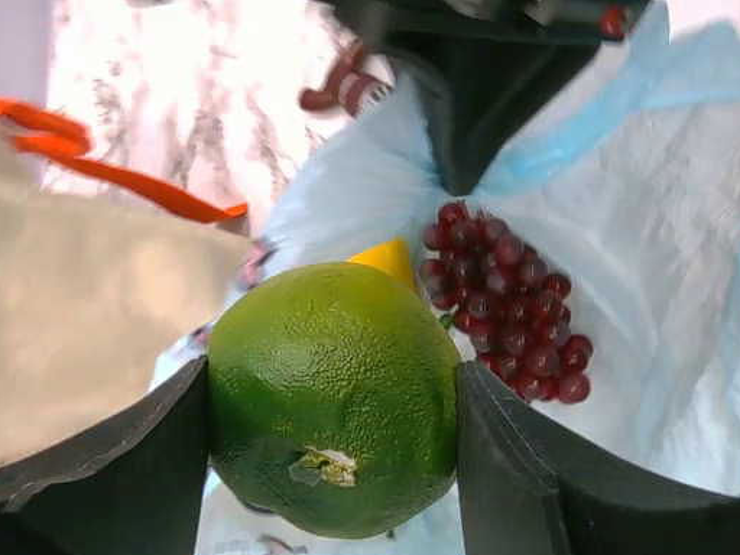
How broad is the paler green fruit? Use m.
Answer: About 0.056 m.
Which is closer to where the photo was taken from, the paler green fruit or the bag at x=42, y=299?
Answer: The paler green fruit.
